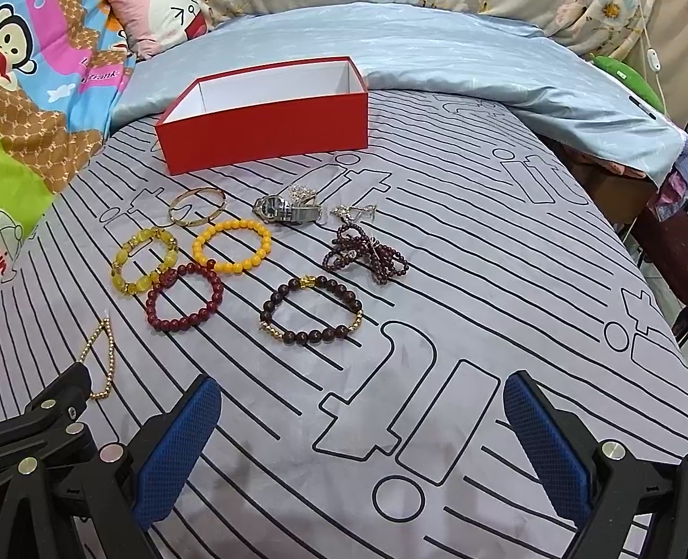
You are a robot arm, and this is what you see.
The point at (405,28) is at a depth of 78.7 centimetres.
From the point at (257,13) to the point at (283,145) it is 106.9 centimetres.
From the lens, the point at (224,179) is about 33.6 centimetres away.
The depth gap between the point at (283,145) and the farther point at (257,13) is 63.2 centimetres.
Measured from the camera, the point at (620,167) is 45.2 centimetres away.
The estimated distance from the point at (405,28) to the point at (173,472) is 105.6 centimetres.
